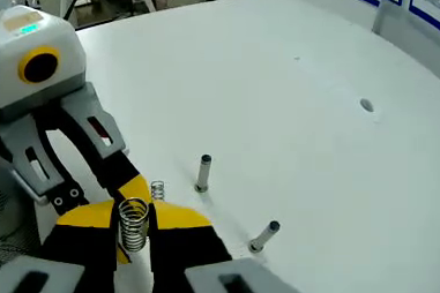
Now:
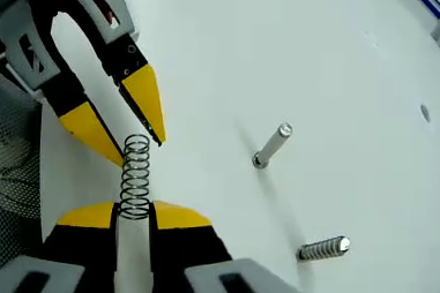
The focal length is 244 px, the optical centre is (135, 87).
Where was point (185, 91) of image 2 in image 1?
[136, 149]
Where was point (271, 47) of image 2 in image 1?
[204, 100]
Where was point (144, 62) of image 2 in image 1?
moved
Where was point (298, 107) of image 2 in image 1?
[230, 141]
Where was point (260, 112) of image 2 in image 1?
[197, 152]
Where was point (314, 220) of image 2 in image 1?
[259, 221]
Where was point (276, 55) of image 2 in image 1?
[208, 105]
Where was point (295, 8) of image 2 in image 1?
[225, 59]
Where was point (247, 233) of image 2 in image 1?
hidden
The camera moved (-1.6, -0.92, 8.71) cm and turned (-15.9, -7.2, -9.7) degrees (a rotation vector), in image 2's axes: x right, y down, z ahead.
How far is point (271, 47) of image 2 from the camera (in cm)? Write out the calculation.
Same point in image 1: (204, 100)
Lens distortion: too large to triangulate
Depth by eye ≈ 29.4 cm
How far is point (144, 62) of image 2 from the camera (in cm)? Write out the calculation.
Same point in image 1: it moved, so can't triangulate
Depth by eye ≈ 14.5 cm
